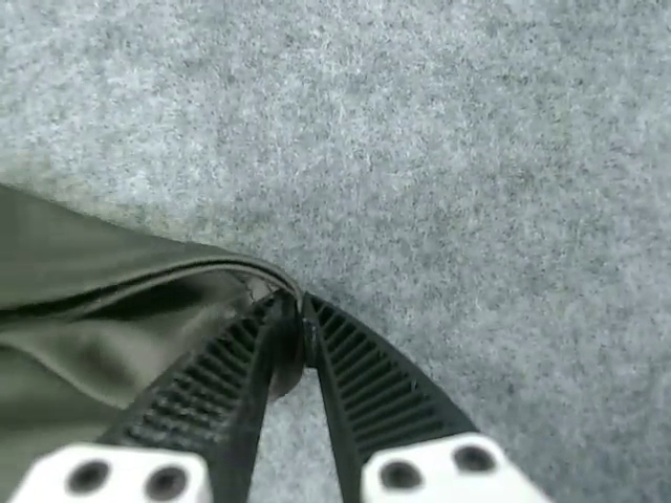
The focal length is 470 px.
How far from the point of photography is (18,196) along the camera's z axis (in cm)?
15.7

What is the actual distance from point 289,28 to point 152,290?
0.10 metres

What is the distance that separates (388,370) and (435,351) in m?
0.06

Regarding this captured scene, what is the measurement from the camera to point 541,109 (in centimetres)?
15.9

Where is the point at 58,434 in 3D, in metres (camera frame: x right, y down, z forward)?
(-0.080, 0.056, 0.140)

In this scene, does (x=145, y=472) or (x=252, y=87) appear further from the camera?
(x=252, y=87)

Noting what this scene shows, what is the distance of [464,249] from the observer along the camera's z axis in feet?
0.51

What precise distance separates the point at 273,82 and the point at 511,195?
0.09 metres

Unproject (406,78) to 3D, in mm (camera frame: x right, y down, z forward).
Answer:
(25, -56, 161)

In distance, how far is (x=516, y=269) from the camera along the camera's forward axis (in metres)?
0.15

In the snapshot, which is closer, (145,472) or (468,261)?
(145,472)

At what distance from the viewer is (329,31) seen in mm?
162

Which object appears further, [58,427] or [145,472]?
[58,427]

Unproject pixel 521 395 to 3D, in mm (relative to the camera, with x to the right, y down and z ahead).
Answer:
(60, 48, 150)

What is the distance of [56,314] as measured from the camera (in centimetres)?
14.5

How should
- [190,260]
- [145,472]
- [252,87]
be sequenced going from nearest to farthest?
[145,472], [190,260], [252,87]

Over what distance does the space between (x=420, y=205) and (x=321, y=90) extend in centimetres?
5.1

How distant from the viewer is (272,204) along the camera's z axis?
0.16 m

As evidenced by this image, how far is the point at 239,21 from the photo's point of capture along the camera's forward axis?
16.1 centimetres

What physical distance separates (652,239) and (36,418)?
0.651ft

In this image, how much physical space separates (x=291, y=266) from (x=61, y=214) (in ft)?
0.25

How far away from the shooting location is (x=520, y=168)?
0.515ft

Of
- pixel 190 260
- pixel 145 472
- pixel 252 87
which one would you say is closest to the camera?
pixel 145 472
